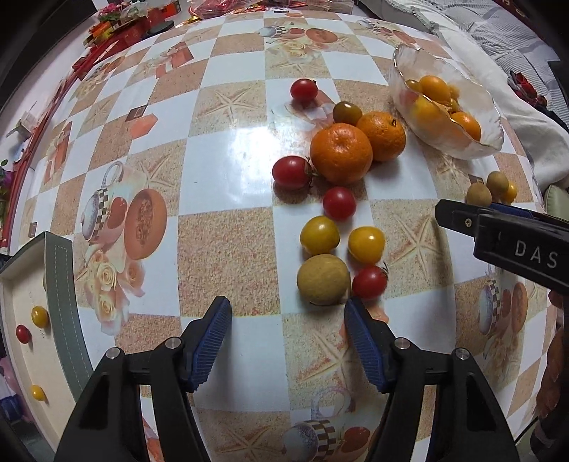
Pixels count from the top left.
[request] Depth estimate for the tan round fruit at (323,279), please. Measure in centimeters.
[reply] 10.8
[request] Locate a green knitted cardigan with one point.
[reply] Green knitted cardigan not found
